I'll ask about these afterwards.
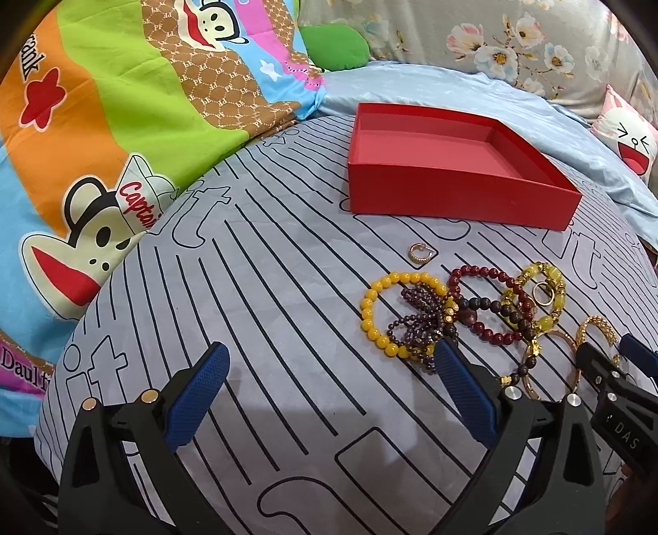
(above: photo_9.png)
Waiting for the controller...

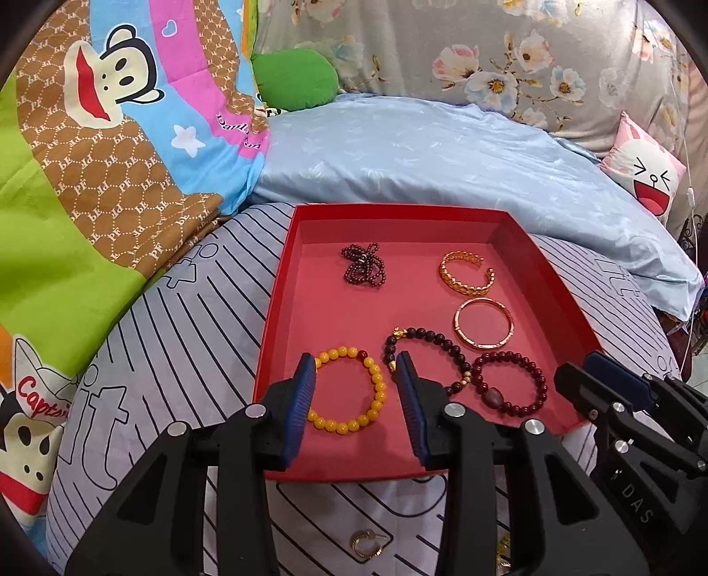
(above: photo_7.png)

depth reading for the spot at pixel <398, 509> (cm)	12.1
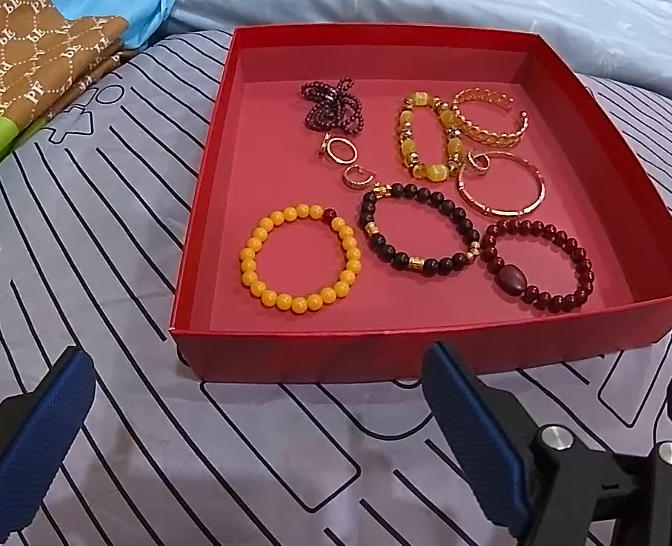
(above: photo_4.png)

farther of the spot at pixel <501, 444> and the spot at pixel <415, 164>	spot at pixel <415, 164>
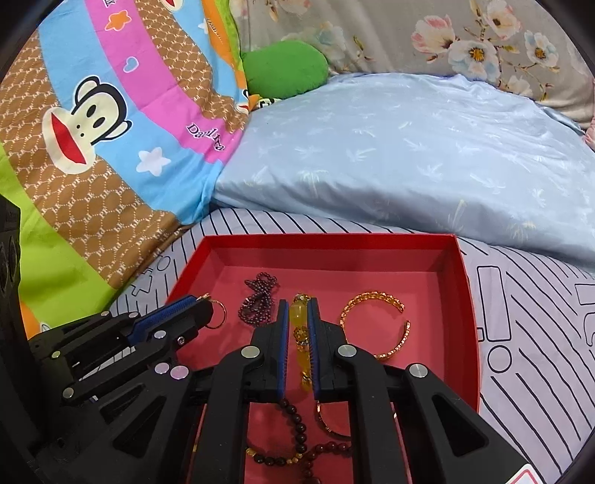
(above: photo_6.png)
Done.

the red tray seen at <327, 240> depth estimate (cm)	18.9
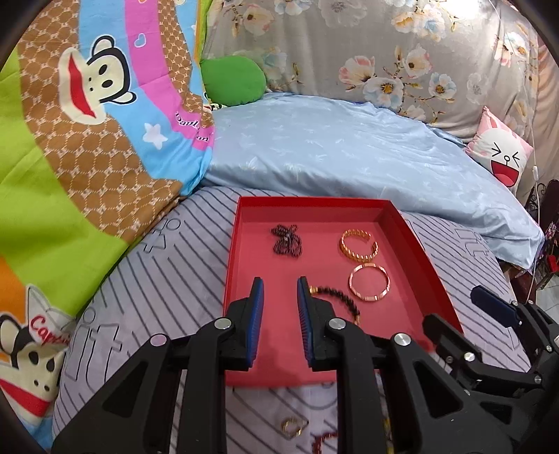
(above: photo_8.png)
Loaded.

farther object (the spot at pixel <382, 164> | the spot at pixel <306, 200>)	spot at pixel <382, 164>
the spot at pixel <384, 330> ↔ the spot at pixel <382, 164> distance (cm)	38.2
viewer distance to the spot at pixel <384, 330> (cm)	20.2
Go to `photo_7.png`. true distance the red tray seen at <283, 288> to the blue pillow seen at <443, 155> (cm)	38.8
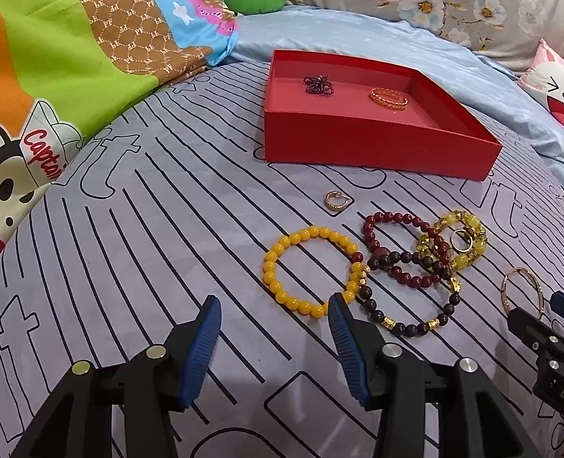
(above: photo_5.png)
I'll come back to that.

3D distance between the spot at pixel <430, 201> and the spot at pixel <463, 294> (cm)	8.9
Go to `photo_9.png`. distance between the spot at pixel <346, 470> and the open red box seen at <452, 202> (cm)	20.4
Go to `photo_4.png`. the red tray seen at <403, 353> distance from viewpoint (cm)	16.7
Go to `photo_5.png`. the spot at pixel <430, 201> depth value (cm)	20.8
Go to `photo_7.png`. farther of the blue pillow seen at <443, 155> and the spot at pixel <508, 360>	blue pillow seen at <443, 155>
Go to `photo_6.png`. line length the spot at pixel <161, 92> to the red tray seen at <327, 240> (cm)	49.0
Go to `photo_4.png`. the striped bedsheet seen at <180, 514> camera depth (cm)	15.8
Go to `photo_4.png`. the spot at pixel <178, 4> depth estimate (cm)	37.4
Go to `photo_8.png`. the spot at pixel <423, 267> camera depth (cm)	22.5
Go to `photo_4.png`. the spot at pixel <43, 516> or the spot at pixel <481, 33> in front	spot at pixel <43, 516>
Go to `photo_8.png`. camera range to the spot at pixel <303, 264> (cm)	27.2
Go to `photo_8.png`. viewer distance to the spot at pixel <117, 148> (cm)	25.7
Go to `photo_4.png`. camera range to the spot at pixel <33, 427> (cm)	7.4
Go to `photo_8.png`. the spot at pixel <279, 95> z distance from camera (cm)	91.5
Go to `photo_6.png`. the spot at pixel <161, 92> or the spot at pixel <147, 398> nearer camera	spot at pixel <147, 398>
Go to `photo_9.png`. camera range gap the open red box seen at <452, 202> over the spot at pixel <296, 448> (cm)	8.4
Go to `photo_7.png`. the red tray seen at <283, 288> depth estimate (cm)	20.3
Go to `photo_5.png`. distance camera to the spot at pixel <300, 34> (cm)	48.3
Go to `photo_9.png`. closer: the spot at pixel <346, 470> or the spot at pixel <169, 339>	spot at pixel <346, 470>
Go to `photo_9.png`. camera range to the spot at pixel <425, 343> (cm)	12.9
